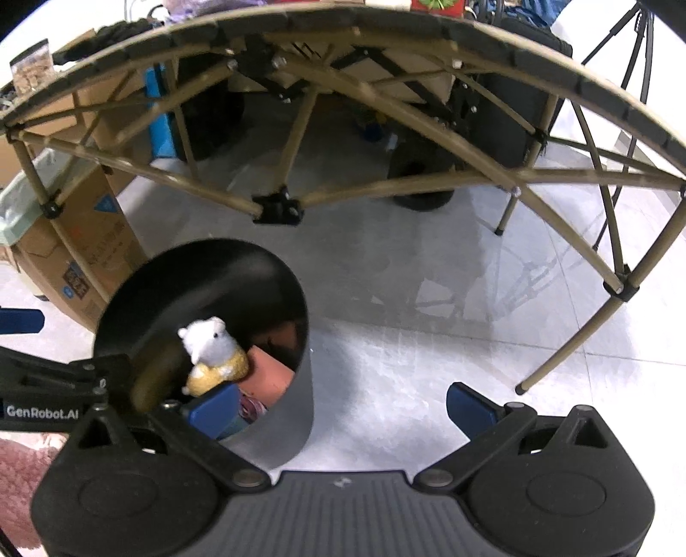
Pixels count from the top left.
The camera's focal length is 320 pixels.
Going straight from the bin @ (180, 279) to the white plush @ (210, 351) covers 4.2 inches.
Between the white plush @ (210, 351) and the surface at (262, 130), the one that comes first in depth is the white plush @ (210, 351).
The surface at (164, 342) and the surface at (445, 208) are 29.1 inches apart.
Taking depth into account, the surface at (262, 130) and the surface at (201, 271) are 36.5 inches apart.
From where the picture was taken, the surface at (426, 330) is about 23.4 inches away.
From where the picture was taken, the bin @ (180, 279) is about 13.6 inches away.
